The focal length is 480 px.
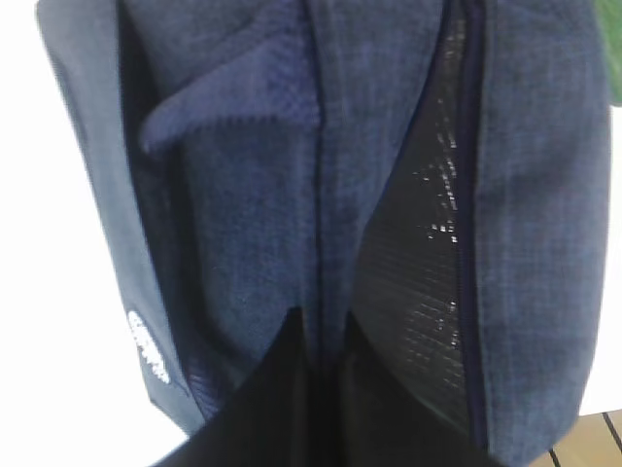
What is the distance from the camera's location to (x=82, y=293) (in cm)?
31.9

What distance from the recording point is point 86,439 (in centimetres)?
33.5

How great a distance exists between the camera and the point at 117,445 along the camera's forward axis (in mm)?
339

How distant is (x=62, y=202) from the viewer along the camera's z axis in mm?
309

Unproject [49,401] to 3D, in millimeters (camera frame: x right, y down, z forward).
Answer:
(-177, 124, 326)

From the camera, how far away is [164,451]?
1.137 feet

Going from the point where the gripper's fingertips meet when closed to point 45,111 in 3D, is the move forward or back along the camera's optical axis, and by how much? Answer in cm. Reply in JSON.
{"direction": "forward", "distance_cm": 17.7}

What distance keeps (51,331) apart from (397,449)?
1.042 ft

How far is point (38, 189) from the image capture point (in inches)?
12.00

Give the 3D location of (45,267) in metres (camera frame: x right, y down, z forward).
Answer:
(-0.172, 0.032, 0.313)

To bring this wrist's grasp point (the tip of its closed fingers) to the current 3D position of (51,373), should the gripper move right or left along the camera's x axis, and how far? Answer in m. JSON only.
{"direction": "left", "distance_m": 0.176}

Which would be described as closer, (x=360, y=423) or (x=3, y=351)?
(x=360, y=423)

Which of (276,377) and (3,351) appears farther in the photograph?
(3,351)

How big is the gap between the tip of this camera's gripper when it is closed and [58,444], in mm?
301

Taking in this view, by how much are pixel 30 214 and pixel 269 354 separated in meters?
0.27

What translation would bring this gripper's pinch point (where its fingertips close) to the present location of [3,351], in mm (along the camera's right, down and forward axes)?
(-204, 56, 195)

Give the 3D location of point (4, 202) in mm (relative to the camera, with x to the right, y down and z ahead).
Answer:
(-192, -9, 302)

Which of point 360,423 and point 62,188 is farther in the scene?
point 62,188

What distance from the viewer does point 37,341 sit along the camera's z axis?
0.32 metres

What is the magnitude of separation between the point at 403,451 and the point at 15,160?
31.4 cm

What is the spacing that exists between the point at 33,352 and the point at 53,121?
0.500 ft

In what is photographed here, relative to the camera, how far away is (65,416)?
1.081ft

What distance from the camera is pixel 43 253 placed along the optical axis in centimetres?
31.1

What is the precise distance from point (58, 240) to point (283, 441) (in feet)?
0.96

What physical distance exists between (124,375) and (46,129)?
17.0cm
